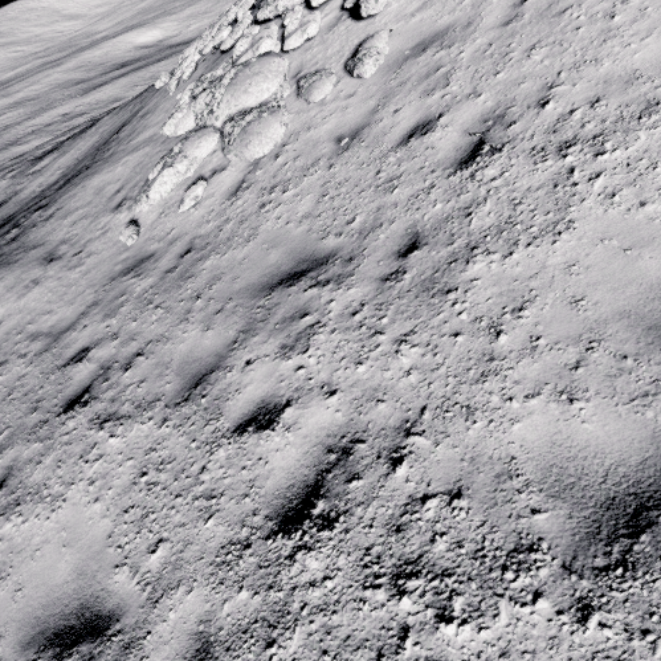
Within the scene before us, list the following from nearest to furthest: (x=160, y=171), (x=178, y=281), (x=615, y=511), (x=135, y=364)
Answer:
(x=615, y=511) < (x=135, y=364) < (x=178, y=281) < (x=160, y=171)

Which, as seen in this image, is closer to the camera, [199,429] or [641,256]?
[641,256]

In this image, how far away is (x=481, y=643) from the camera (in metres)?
2.32

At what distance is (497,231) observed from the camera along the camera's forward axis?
13.6 ft

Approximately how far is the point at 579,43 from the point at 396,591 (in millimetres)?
5985

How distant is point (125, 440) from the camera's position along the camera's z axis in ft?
15.7

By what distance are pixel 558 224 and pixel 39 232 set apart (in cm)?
1342

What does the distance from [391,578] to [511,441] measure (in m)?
1.25

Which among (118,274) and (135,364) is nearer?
(135,364)

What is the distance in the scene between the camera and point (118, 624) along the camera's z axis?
3.44 m

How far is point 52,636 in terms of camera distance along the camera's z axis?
12.0 feet

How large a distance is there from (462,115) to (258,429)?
4.48 m

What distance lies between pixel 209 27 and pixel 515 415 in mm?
23442

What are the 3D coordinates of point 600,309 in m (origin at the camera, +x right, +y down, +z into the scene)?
(2.06, -0.15, 3.21)

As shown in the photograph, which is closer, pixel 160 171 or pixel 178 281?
pixel 178 281

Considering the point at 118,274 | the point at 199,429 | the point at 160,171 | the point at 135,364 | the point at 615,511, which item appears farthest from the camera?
the point at 160,171

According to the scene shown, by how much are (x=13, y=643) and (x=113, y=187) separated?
10269 millimetres

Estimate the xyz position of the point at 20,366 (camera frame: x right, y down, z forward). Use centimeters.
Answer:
(-531, 64, 736)

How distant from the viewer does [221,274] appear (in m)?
6.12

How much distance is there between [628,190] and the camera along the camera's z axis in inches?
147

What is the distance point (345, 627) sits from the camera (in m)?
2.67

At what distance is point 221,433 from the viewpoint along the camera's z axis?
165 inches

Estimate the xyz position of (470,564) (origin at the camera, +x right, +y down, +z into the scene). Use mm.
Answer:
(896, 1498, 2576)
